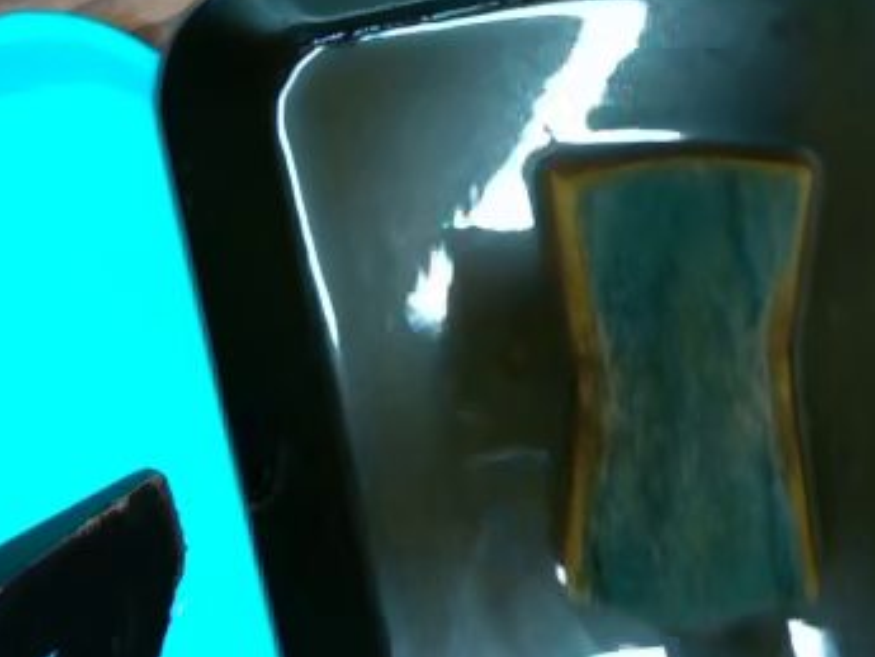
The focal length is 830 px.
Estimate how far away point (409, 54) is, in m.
0.191
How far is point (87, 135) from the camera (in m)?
0.199
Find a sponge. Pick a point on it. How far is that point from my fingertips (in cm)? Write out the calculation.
Where the fingertips would meet: at (548, 519), depth: about 9.5 cm
Sponge: at (680, 374), depth: about 16.7 cm
Forward = object depth - fingertip depth = 16.7 - 9.5 = 7.2 cm
Right of the fingertips: about 2.7 cm
Down from the fingertips: about -0.3 cm
Distance = sqrt(forward^2 + right^2 + down^2) = sqrt(7.2^2 + 2.7^2 + (-0.3)^2) = 7.7 cm
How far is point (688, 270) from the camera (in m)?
0.164
